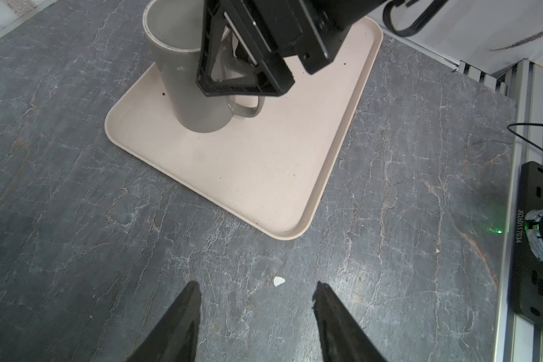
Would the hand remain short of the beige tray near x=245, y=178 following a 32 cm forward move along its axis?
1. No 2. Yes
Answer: 1
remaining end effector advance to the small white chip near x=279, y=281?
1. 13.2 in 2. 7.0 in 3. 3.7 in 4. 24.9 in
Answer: 3
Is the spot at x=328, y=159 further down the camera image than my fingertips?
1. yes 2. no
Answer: 2
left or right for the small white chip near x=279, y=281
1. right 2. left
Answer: 1
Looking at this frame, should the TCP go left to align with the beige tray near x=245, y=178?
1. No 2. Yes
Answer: 2
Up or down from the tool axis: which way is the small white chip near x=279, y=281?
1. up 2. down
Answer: 2
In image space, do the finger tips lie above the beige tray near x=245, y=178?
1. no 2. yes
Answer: 1
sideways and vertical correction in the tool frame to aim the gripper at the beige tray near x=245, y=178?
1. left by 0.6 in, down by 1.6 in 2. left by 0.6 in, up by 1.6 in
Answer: 1
